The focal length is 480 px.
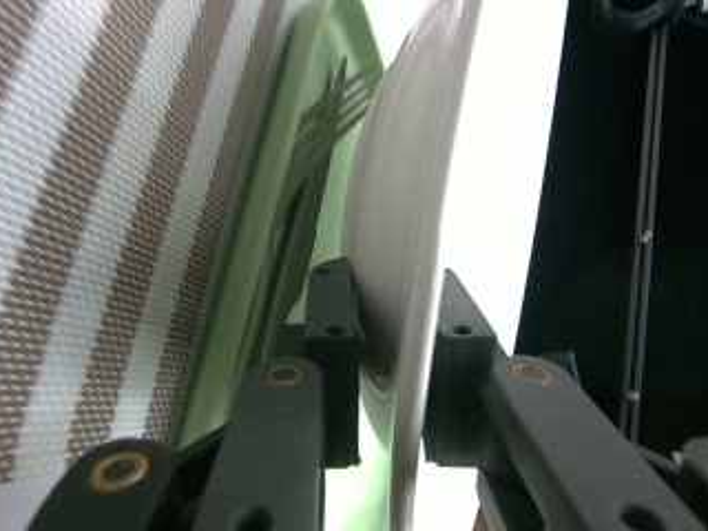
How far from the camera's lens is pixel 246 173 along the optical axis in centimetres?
14.9

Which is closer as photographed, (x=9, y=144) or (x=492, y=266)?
(x=9, y=144)

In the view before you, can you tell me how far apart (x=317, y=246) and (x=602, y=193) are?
3.980 feet

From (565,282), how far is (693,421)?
0.39 metres

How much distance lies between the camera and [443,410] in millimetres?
78

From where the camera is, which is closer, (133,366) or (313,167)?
(133,366)

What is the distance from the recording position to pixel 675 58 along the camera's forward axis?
118.8cm

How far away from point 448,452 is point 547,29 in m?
0.16

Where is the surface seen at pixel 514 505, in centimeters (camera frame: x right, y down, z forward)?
(2.2, 3.3, 6.7)

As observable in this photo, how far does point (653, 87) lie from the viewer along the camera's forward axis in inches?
46.99

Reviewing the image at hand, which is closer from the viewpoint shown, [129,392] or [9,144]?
[9,144]

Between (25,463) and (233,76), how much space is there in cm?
10.7

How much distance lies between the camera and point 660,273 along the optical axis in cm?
112.5

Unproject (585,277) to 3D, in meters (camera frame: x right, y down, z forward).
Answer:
(0.560, 0.030, 1.182)

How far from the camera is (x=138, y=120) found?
4.08 inches

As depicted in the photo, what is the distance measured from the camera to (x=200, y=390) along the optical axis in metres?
0.13

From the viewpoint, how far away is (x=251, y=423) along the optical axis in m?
0.06

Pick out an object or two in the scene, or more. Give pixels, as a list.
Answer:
- plate [410,222]
